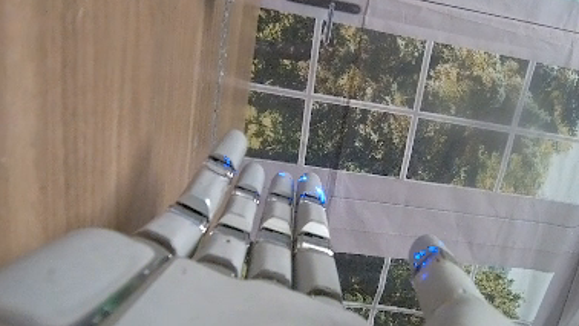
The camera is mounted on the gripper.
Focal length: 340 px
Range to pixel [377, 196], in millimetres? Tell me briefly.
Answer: Pixel [377, 196] has a depth from the camera of 645mm.
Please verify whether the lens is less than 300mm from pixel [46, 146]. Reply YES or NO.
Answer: YES
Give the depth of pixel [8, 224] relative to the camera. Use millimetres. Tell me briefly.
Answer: The depth of pixel [8, 224] is 103mm.
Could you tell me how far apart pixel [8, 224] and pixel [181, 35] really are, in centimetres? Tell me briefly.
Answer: The Euclidean distance from pixel [8, 224] to pixel [181, 35] measures 15.2cm.
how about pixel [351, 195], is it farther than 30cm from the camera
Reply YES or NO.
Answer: YES
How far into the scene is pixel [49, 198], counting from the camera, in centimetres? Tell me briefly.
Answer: In camera coordinates, pixel [49, 198] has a depth of 12.0cm.
